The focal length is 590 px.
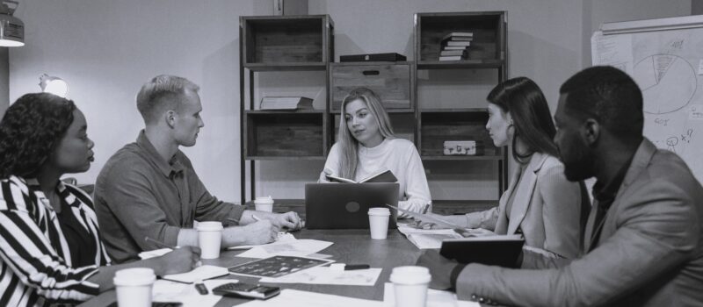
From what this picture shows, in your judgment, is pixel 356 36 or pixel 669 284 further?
pixel 356 36

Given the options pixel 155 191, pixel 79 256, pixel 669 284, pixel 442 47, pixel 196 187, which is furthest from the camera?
pixel 442 47

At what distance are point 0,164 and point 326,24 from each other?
8.24 ft

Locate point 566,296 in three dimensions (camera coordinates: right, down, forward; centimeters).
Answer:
(39, 26, 108)

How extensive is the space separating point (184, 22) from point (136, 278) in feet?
11.4

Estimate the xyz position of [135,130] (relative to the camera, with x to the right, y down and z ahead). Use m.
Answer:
(-1.55, -0.17, 4.25)

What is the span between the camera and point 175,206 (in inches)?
80.7

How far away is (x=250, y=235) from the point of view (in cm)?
179

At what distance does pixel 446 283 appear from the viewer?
125 centimetres

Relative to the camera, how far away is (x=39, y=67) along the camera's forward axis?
424 cm

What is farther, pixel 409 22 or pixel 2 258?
pixel 409 22

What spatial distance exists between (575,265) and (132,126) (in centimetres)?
374

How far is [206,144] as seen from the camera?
4164mm

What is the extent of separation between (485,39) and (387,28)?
0.66 metres

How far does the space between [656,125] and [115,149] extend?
351cm

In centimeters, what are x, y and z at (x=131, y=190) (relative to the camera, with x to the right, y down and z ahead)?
(-67, 11, 179)

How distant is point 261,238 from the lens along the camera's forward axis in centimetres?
182

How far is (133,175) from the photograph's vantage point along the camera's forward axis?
1.82 meters

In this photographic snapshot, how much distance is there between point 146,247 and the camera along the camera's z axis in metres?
1.77

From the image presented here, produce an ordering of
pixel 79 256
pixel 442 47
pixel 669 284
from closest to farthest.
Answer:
pixel 669 284 → pixel 79 256 → pixel 442 47

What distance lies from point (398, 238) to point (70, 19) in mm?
3378

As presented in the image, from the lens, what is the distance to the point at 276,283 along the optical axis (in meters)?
1.32

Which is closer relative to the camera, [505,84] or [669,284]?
[669,284]
